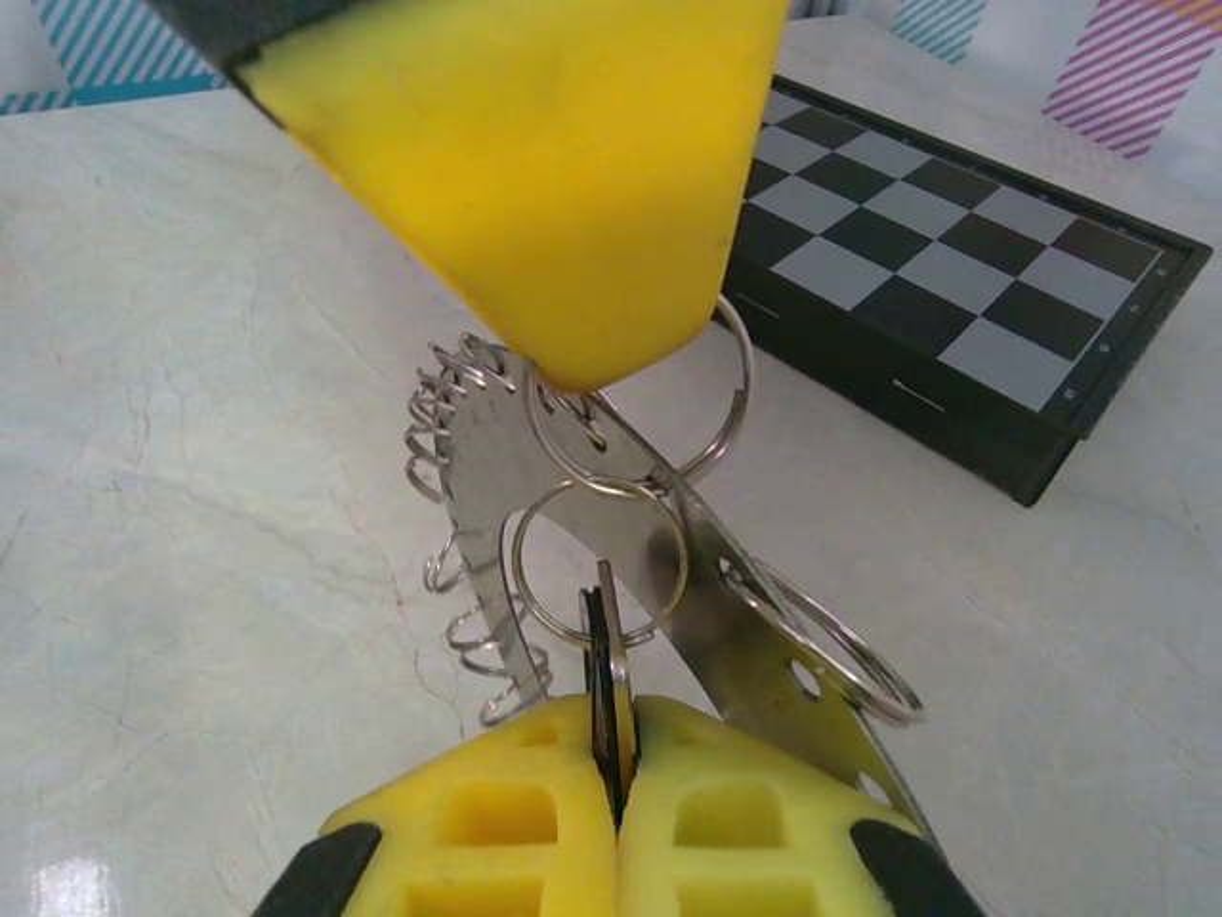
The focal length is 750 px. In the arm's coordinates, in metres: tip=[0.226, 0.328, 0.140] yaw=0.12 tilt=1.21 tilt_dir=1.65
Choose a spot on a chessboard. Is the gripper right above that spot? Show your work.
Chessboard: at (974, 300)
Going straight down, the gripper lands at: (614, 744)
Error right in the picture ~ 0.164 m
Error up in the picture ~ 0.228 m
Picture right, in the arm's axes = (cos(yaw), sin(yaw)) = (cos(0.12), sin(0.12)) = (0.993, 0.120)
Picture up, in the arm's axes = (-sin(yaw), cos(yaw)) = (-0.120, 0.993)
Move = error right * picture right + error up * picture up = 0.164 * (0.993, 0.120) + 0.228 * (-0.120, 0.993) = (0.135, 0.246) m
Target = tip + move = (0.226, 0.328) + (0.135, 0.246) = (0.361, 0.574) m
Distance to move = sqrt(0.135**2 + 0.246**2) = 0.281 m
Lined up (within 0.02 m)? 0.281 >= 0.02, so no
